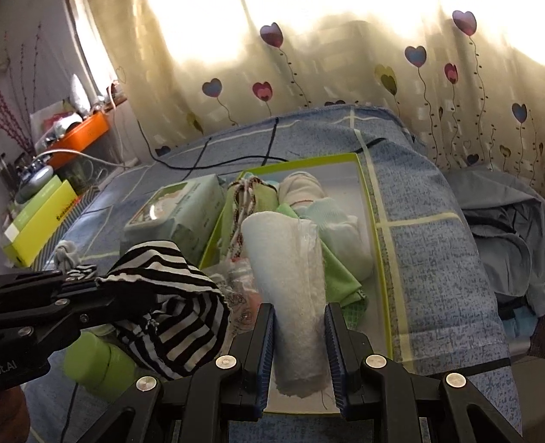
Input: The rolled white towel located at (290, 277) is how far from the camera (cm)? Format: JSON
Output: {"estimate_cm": 12}
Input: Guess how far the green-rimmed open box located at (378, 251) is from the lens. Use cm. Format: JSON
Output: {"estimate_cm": 19}
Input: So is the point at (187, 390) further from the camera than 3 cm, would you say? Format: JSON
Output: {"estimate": true}
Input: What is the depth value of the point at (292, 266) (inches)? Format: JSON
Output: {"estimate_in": 5}
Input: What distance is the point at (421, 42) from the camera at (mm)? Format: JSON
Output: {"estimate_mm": 367}
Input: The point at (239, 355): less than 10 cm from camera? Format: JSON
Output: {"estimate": true}
